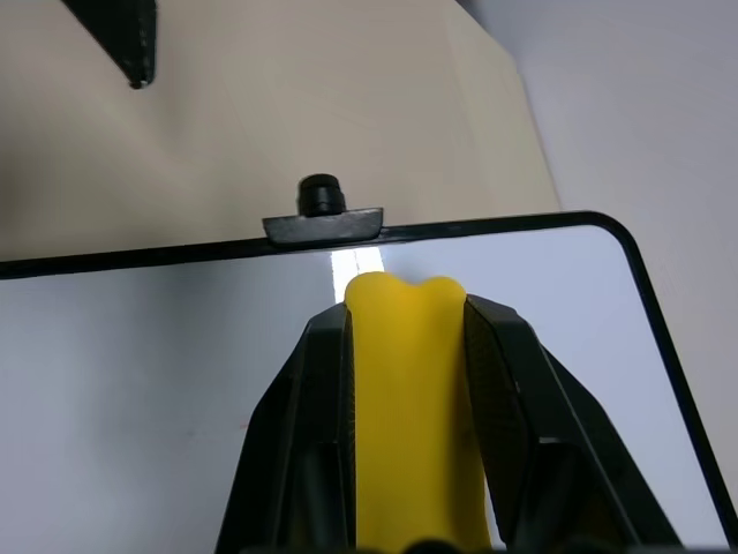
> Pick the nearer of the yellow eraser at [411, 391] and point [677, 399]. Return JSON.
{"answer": "yellow eraser at [411, 391]"}
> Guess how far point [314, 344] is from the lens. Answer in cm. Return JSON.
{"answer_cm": 8}
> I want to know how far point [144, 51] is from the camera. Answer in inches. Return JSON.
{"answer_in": 4}
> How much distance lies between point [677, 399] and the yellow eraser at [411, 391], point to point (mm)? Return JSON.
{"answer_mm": 82}
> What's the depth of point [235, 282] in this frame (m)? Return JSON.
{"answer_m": 0.12}
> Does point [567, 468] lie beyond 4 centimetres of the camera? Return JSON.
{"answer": true}
